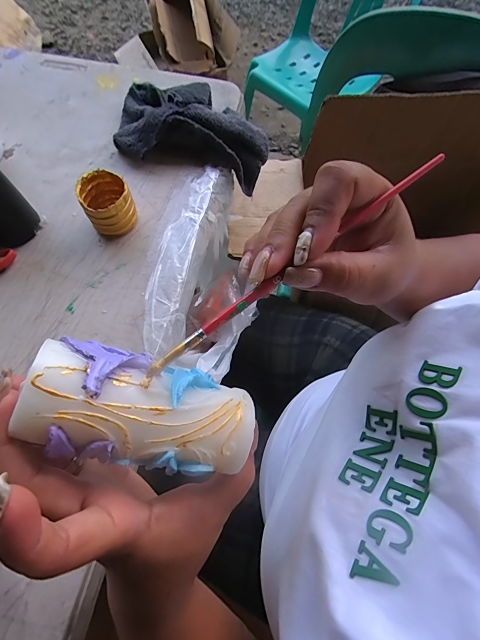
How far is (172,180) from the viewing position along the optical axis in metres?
0.438

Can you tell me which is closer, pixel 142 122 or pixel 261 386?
pixel 142 122

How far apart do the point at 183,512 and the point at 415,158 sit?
694mm

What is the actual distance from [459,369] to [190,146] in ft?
1.323

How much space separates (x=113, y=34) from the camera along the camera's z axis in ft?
6.348

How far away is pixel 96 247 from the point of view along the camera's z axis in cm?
39.3

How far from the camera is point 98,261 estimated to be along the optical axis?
1.262ft

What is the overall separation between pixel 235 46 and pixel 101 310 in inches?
71.06

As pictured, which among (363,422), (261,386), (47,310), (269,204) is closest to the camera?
(363,422)

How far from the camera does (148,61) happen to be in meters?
1.662

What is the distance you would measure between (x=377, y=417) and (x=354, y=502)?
5.8cm

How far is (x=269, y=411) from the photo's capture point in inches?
19.46

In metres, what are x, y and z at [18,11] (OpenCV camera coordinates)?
(-1.147, -1.597, 1.722)

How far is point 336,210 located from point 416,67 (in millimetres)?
739

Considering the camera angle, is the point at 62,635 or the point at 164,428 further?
the point at 62,635

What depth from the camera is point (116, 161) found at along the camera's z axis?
0.457m

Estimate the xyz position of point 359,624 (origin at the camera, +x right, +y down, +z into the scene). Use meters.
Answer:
(0.056, 0.143, 0.156)

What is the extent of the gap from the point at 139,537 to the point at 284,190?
55.1 cm

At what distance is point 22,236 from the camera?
0.390 m

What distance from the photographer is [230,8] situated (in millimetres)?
2054

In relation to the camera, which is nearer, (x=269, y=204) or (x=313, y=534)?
(x=313, y=534)

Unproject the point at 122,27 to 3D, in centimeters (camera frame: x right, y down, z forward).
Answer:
(-69.7, -173.8, 197.5)

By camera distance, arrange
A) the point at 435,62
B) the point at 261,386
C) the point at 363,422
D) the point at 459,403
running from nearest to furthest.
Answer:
the point at 459,403, the point at 363,422, the point at 261,386, the point at 435,62
